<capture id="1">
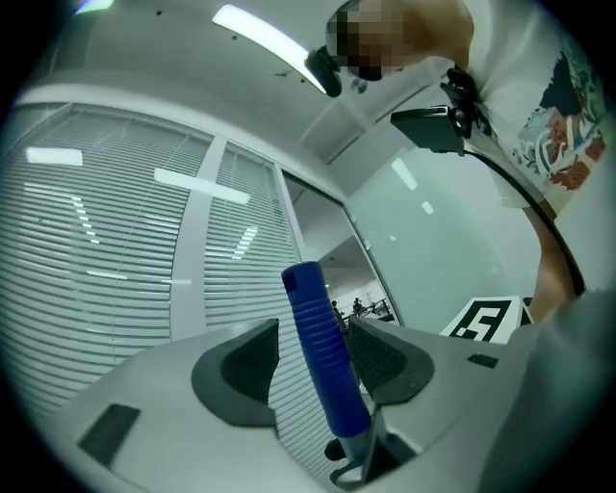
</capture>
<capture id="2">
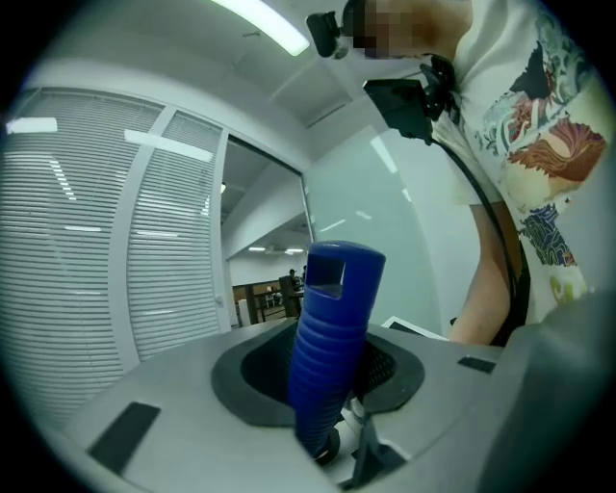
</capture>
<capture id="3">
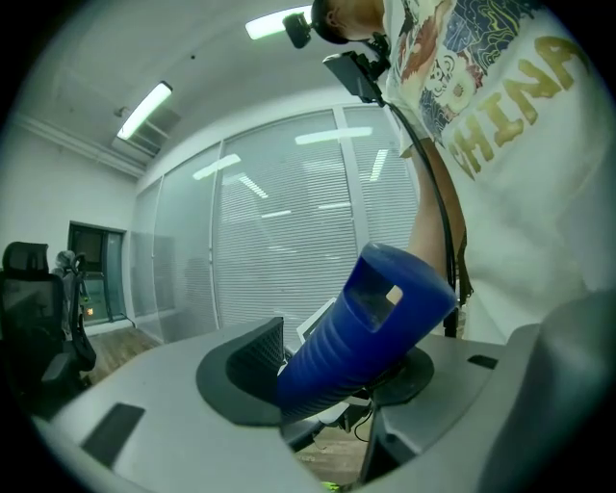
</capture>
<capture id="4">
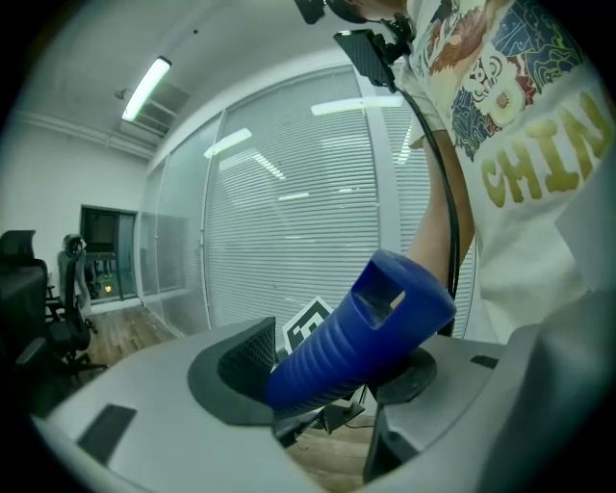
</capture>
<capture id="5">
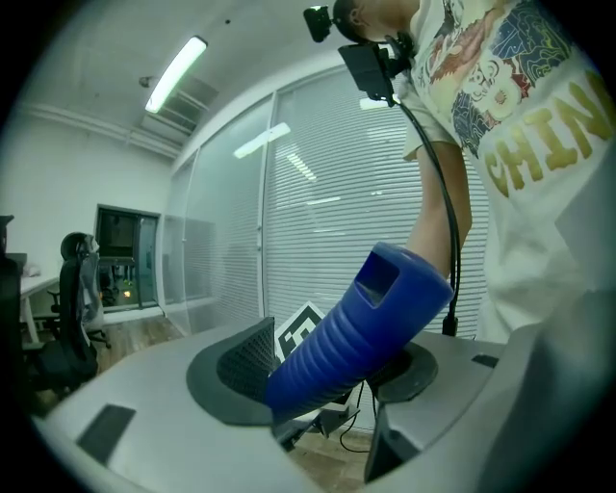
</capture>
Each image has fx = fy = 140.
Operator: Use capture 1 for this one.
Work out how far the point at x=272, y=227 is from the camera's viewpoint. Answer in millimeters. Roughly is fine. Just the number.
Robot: 689
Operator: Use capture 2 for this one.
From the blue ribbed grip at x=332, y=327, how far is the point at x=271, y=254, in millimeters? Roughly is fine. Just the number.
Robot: 5288
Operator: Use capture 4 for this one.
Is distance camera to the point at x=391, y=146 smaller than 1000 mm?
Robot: Yes.
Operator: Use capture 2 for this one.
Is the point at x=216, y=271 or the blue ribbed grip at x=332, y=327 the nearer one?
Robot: blue ribbed grip at x=332, y=327
